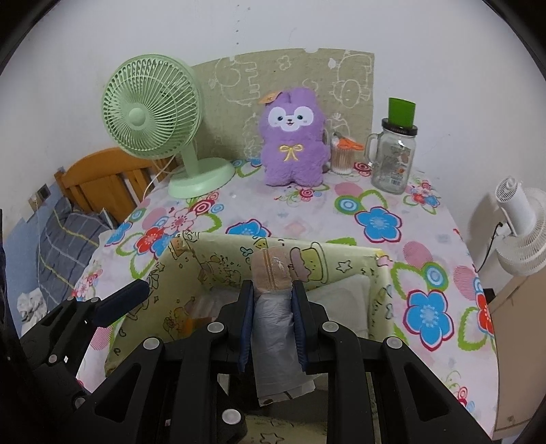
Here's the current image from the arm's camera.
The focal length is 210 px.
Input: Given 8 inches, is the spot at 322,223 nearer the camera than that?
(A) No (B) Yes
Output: (A)
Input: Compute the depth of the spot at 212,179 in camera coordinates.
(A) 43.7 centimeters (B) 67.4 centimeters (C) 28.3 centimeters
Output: (A)
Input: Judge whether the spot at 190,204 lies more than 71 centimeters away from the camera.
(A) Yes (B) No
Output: (B)
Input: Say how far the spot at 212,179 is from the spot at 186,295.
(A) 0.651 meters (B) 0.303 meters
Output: (B)
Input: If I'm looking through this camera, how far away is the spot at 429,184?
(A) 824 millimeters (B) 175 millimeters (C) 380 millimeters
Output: (C)
